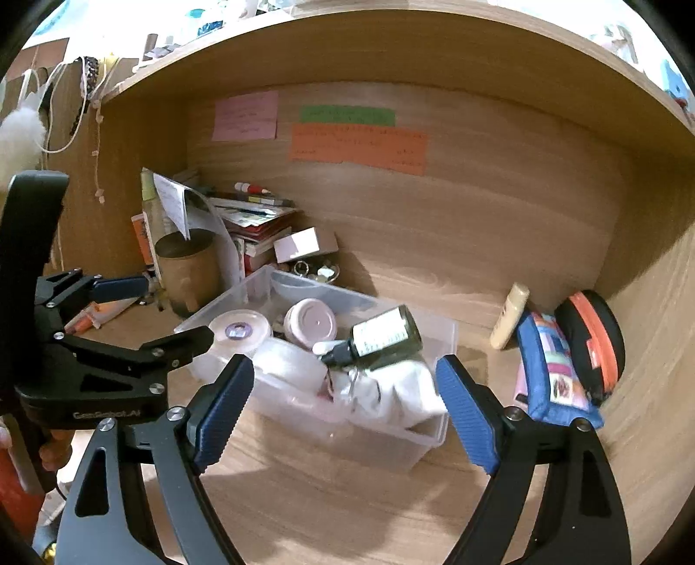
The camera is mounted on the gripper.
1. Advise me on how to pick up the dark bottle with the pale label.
Grip it gently around its body and lift it straight up, keeping clear of the other items packed around it.
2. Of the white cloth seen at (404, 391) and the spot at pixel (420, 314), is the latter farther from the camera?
Yes.
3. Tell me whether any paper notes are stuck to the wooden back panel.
Yes, there are paper notes stuck to the back panel.
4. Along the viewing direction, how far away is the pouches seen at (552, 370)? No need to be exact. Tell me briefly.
Approximately 0.22 m.
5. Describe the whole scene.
A wooden desk nook holds a translucent plastic bin filled with small containers, a dark bottle and some white material. Books, papers and a brown mug sit behind it on the left, while colorful pouches and a beige cylindrical object stand on the right. Black gripper arms with blue pads reach in from the bottom, and another black gripper is visible on the left.
